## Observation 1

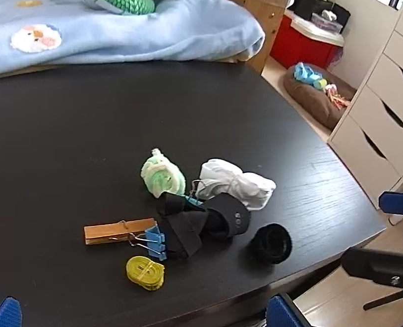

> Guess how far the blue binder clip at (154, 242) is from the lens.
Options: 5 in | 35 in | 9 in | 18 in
9 in
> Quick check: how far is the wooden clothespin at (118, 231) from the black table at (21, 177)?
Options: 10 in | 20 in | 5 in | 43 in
5 in
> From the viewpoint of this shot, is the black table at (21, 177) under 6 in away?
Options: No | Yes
No
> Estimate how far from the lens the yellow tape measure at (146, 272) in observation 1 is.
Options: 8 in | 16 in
8 in
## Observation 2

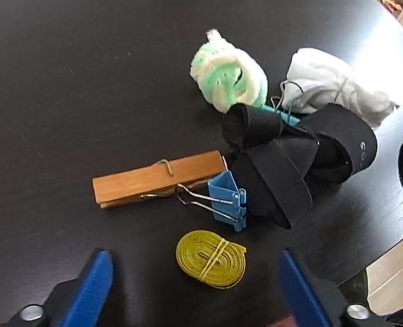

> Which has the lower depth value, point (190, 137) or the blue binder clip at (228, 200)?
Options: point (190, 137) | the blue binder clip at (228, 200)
the blue binder clip at (228, 200)
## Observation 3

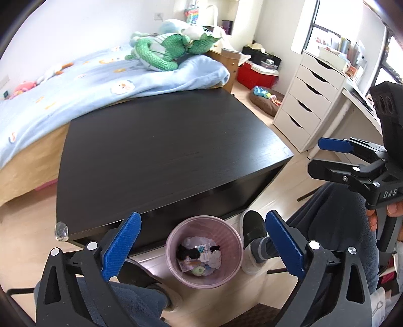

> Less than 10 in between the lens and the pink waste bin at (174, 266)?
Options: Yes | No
No
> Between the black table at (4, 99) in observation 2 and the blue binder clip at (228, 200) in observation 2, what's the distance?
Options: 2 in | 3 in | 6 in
6 in
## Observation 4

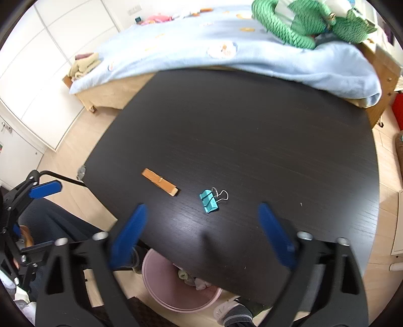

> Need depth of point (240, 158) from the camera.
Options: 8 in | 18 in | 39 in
8 in
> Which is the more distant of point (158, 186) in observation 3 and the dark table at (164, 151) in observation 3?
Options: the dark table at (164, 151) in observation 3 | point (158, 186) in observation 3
the dark table at (164, 151) in observation 3
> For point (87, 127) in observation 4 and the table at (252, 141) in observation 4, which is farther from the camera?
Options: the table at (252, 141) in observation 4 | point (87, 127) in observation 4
point (87, 127) in observation 4
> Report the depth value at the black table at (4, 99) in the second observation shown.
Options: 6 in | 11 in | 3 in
6 in
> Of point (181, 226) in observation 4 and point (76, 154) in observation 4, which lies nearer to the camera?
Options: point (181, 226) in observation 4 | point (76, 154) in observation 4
point (181, 226) in observation 4
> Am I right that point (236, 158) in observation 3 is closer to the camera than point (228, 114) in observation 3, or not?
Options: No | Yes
Yes
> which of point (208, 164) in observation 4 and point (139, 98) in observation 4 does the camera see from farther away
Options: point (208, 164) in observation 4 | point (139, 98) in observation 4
point (139, 98) in observation 4
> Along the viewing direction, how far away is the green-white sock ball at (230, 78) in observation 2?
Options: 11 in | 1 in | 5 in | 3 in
5 in
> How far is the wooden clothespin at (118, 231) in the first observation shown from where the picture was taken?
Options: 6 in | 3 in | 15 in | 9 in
9 in
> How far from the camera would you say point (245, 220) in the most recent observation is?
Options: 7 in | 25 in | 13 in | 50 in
7 in
